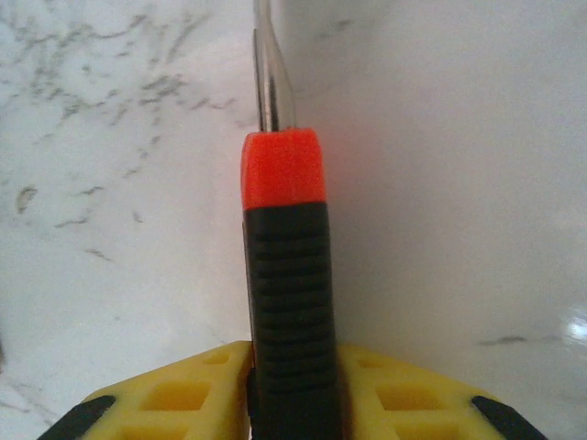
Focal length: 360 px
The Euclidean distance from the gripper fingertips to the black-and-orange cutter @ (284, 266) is 4.2cm.
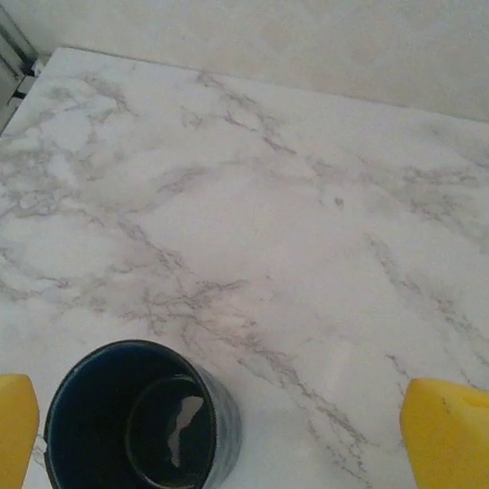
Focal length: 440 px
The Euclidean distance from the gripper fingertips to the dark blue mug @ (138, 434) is 21.2cm.
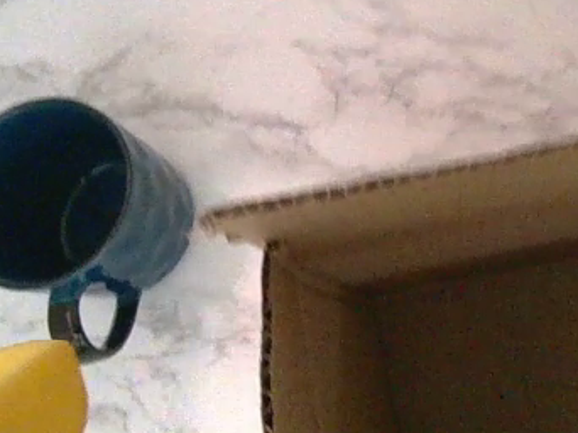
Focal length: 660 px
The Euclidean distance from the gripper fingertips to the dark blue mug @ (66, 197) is 33.1cm.
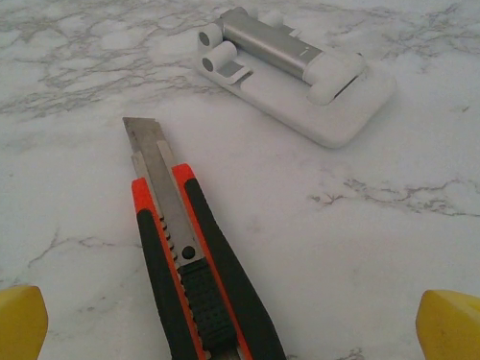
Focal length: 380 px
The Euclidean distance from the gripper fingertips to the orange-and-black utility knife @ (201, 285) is 4.7cm.
